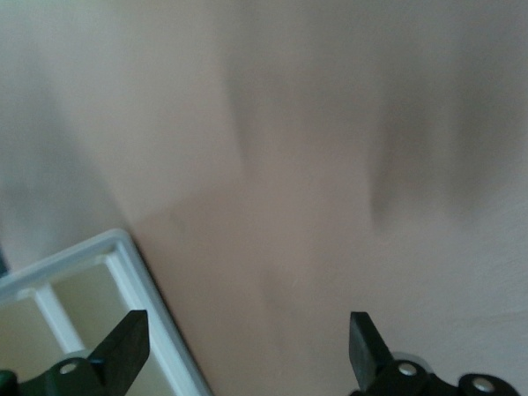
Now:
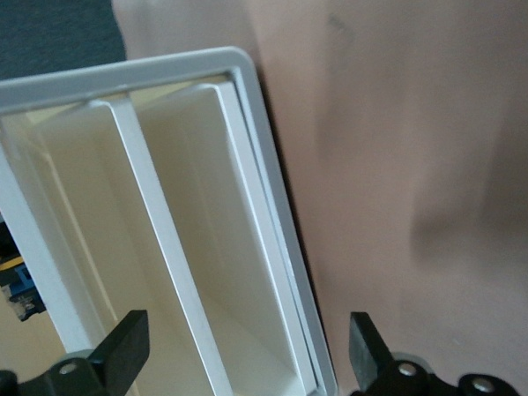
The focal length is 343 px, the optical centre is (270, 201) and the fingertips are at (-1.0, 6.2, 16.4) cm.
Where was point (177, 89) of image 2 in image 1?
[78, 267]
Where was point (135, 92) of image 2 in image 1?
[51, 277]
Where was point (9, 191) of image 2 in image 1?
out of view
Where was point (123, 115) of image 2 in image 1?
[45, 295]
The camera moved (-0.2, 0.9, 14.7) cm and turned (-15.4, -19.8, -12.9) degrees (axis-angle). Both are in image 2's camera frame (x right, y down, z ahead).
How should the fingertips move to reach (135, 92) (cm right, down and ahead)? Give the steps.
In image 1: (51, 277)
Lens distortion: small
Without the rotation = (51, 277) rotated by (15.4, 19.8, 12.9) degrees = (193, 148)
Disparity in x = 193 − 135 = 58 px
Pixels from centre = 193 − 270 = -77 px
Depth = (focal length × move right − pixels from centre × move ahead) / disparity = (343 × (-0.2) − (-77) × 14.7) / 58 = (-68.6 − (-1131.9)) / 58 = 1063.3 / 58 = 18.3 cm
Right of the camera = (x − centre x) × depth / focal length = (135 − 270) × 18.3 / 343 = -7.2 cm
Down from the camera = (y − centre y) × depth / focal length = (92 − 201) × 18.3 / 343 = -5.8 cm
From the fingertips = (right, down, depth) − fingertips = (-7.2, -5.8, 18.3) − (-1.0, 6.2, 16.4) = (-6.2, -12.0, 1.9) cm
Would the fingertips close on that exact spot? no
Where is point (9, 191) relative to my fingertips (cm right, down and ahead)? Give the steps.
In image 1: out of view, so can't triangulate
Estimated depth ≈ 16.6 cm
Right of the camera ≈ -12.8 cm
Down from the camera ≈ -0.5 cm
From the fingertips = (right, down, depth) − fingertips = (-12.8, -0.5, 16.6) − (-1.0, 6.2, 16.4) = (-11.8, -6.7, 0.2) cm
Would the fingertips close on that exact spot? no
